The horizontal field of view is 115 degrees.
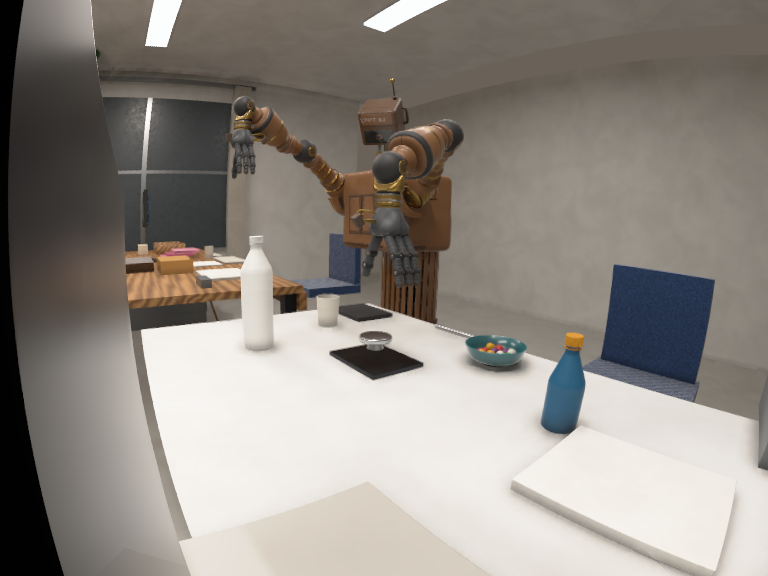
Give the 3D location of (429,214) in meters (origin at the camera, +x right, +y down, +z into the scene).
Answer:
(0.186, -0.300, 1.544)

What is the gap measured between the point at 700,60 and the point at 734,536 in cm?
429.5

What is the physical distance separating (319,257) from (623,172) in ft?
13.837

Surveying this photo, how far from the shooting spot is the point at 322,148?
536.5 cm

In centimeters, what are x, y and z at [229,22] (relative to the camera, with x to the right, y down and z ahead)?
(-147.0, -252.6, 284.0)

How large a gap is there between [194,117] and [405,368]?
185.71 inches

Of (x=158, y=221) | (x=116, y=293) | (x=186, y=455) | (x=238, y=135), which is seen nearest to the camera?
(x=116, y=293)

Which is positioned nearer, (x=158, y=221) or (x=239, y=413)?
(x=239, y=413)

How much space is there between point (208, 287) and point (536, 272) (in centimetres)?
381.5

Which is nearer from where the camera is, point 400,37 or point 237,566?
point 237,566

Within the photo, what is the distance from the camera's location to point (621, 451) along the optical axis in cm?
44.9

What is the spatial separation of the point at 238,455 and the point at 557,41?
4156mm

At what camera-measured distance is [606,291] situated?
3.658 m

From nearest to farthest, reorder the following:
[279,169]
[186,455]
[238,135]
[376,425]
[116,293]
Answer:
[116,293]
[186,455]
[376,425]
[238,135]
[279,169]

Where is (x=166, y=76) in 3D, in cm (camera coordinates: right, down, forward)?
(-275.5, -267.9, 381.0)

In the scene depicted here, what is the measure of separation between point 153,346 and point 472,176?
4829mm

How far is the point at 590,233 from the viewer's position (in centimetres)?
375.7

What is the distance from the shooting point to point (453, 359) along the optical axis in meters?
0.904

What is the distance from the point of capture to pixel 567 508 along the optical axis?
354 millimetres

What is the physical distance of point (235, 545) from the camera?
293 mm

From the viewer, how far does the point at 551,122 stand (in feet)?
12.968

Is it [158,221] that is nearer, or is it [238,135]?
[238,135]

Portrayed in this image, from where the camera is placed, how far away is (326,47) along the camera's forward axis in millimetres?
3602
